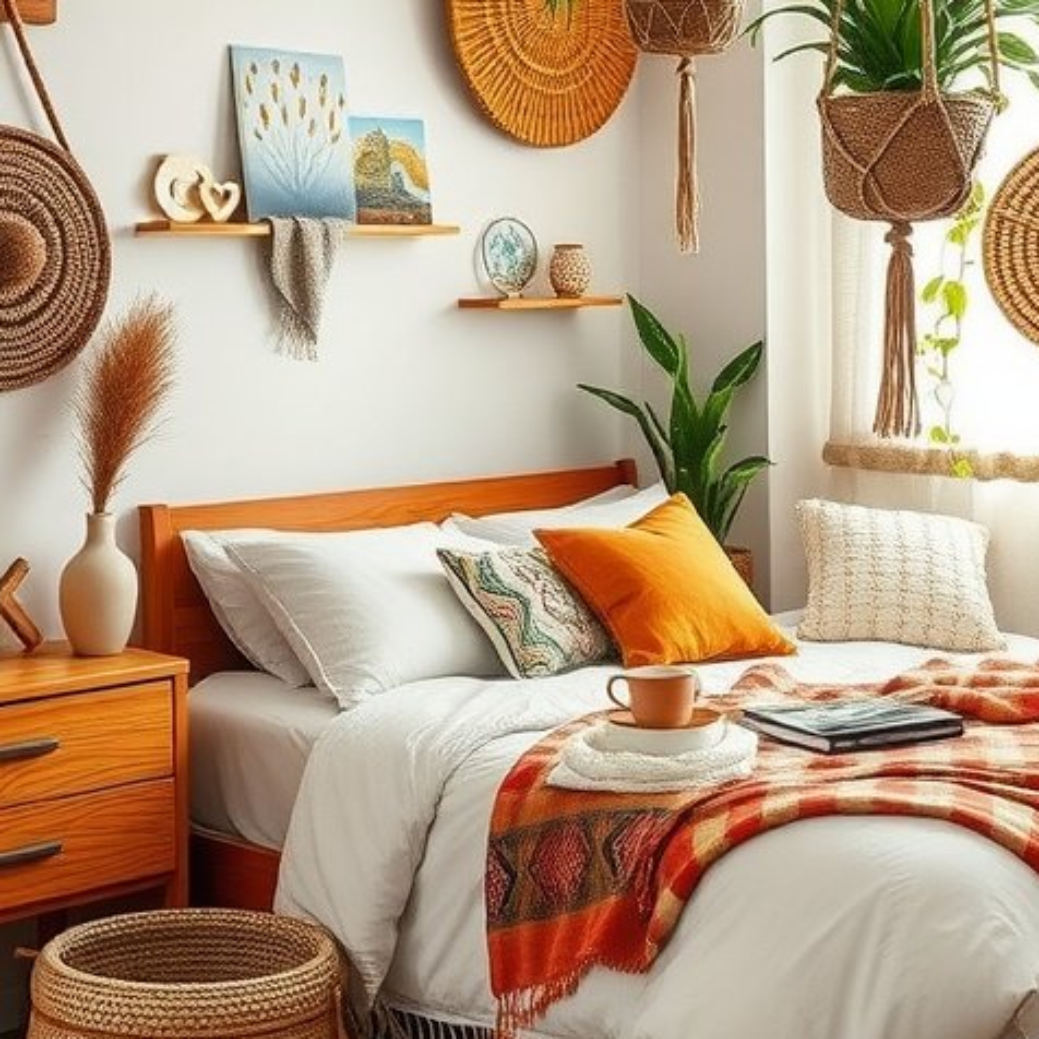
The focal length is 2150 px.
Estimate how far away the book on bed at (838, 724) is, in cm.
327.1
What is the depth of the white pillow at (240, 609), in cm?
413.3
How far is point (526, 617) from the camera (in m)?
4.062
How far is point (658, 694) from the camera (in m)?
3.066
